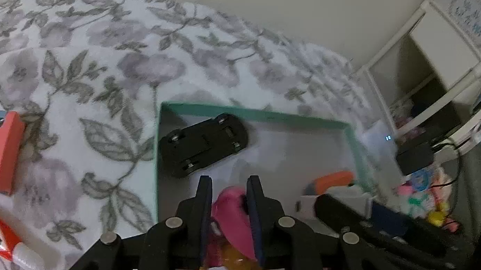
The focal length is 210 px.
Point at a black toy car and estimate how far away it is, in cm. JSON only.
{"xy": [204, 144], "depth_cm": 15.5}
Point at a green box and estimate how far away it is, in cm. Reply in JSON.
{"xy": [253, 112], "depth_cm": 19.1}
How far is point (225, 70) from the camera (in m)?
0.243
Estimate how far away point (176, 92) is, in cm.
20.2
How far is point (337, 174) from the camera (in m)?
0.202
